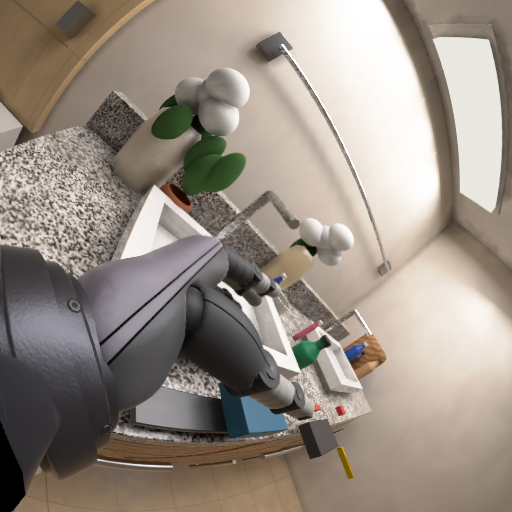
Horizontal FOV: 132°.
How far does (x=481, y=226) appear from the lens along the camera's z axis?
125.7cm

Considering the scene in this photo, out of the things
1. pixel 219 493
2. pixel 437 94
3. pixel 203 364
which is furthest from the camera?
pixel 437 94

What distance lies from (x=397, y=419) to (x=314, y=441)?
1.503m

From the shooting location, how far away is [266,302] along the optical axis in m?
0.598

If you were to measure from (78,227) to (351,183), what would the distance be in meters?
1.294

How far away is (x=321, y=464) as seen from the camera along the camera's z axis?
3.966 feet

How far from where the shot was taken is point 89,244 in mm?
284

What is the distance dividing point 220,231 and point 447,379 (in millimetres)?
1911

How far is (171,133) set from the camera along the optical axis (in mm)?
427

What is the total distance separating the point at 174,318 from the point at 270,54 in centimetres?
103.3

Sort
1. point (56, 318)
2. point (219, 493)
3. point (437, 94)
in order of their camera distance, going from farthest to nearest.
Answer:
point (437, 94)
point (219, 493)
point (56, 318)

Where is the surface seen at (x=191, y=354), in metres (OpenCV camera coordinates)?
(-0.024, 0.036, 0.074)

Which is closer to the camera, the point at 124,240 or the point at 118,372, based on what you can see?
the point at 118,372

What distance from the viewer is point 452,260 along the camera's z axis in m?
1.502

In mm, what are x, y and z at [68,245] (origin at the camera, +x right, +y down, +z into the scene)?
(-275, -15, 244)

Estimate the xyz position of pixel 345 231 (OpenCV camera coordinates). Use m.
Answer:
(0.342, -0.094, 0.798)

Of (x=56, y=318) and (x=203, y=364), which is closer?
(x=56, y=318)

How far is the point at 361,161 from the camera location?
1099 mm

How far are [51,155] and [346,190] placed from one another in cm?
133.3

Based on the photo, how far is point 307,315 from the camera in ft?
4.133

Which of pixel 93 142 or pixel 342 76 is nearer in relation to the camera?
pixel 93 142

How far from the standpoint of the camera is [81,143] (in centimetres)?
38.3

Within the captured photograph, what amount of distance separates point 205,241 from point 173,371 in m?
0.267
